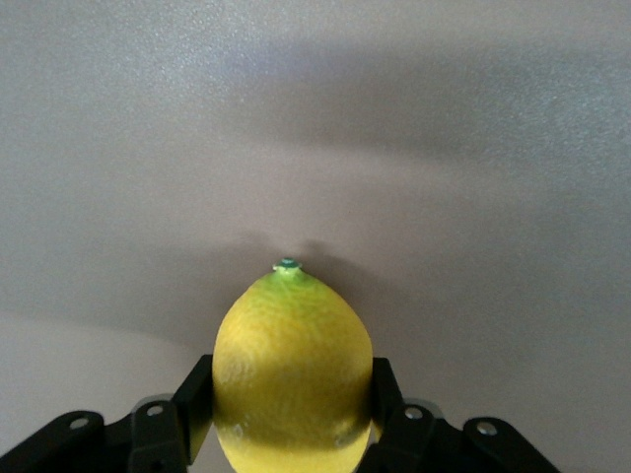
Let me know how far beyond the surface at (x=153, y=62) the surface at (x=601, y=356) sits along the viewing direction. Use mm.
around 37 millimetres
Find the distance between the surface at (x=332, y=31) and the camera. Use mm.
around 126 millimetres
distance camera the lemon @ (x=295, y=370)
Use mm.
around 118 millimetres
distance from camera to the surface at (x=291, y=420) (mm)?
around 116 millimetres
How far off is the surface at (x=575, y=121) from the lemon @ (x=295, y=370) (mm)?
around 128 millimetres
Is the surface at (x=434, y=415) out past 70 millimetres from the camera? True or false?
true
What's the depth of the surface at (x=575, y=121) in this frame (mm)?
around 133 millimetres
